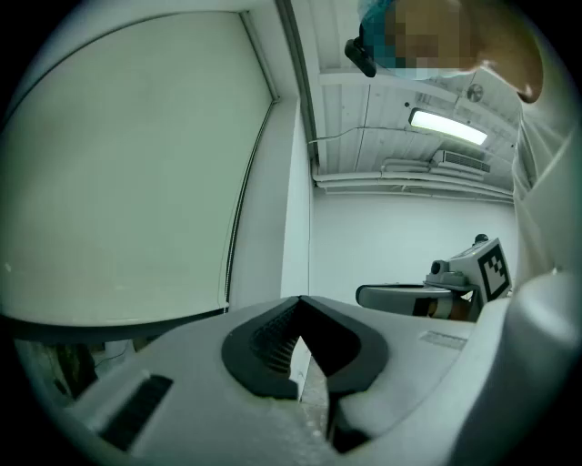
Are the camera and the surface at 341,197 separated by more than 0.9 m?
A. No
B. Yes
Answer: B.
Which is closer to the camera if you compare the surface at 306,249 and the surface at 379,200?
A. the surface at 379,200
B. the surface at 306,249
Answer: B.
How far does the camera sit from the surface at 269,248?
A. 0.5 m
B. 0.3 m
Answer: A.
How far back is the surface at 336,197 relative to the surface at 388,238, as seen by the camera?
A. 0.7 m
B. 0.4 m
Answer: B.
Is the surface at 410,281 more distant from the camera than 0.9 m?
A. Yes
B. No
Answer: A.
